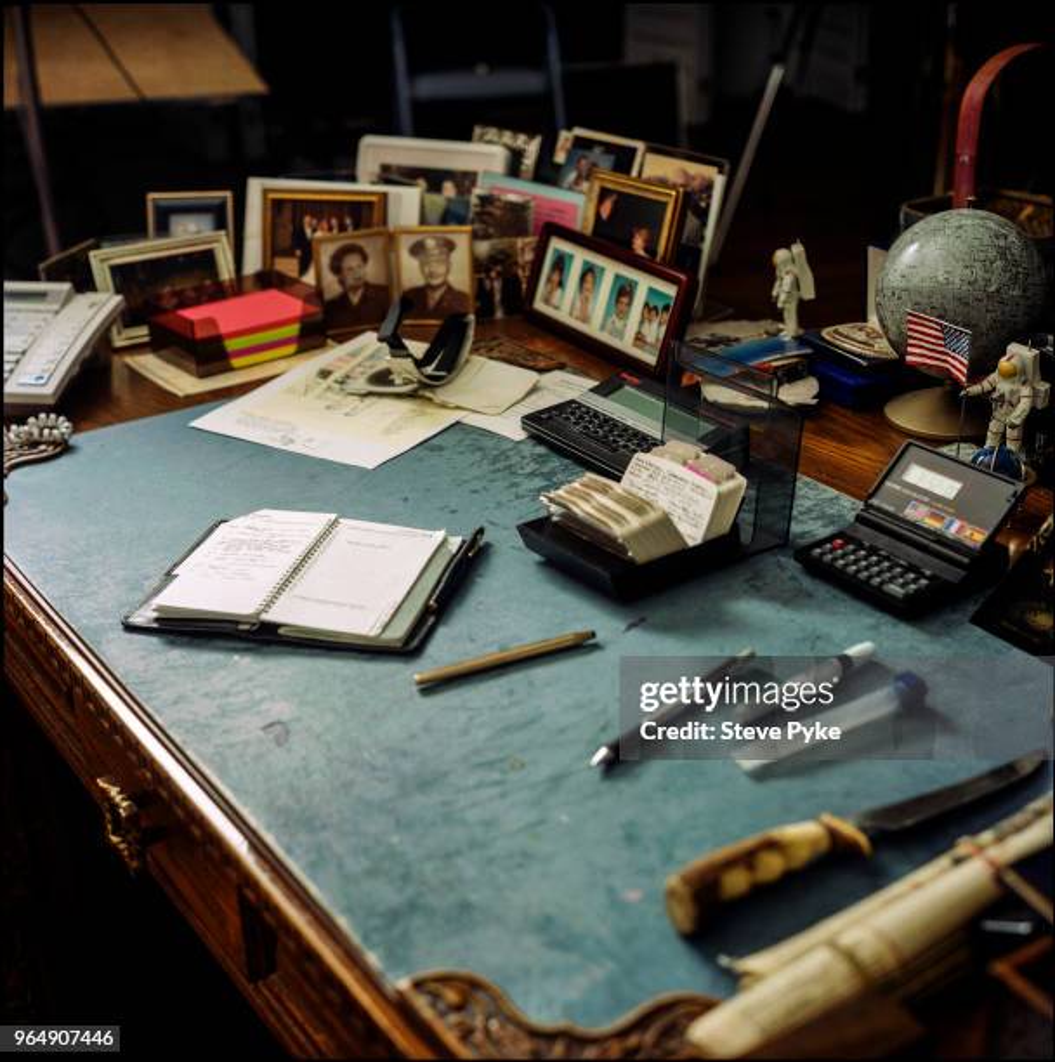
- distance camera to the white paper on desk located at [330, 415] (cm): 170.0
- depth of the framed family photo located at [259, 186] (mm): 1933
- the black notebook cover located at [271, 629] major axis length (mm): 236
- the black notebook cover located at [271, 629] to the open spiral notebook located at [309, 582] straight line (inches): 2.0
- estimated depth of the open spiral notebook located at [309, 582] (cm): 137.9
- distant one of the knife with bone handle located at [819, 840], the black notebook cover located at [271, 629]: black notebook cover
